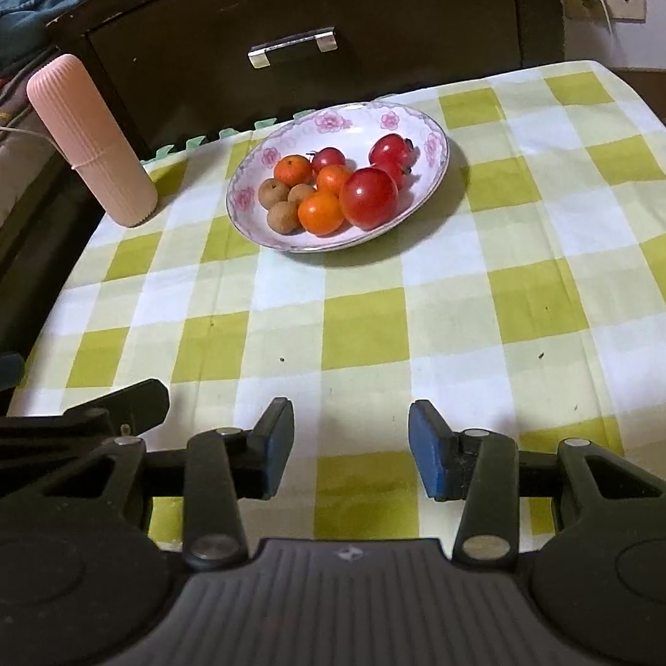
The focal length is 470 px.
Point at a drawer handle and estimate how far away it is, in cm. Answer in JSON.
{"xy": [295, 47], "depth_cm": 40.1}
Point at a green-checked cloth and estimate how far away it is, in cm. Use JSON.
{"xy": [574, 284], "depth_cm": 27.0}
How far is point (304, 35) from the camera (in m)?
0.40
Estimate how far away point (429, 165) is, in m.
0.35
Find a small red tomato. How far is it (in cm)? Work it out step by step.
Location: (392, 147)
Edges: (373, 147), (415, 153)
Span in pixels = √((415 - 373)² + (153 - 147)²) = 42 px
True span ≈ 3.4 cm
Depth = focal length × true span / span in pixels = 470 × 3.4 / 42 = 38.0 cm
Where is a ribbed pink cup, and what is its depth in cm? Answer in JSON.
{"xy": [64, 97], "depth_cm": 31.0}
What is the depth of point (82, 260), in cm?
42.7
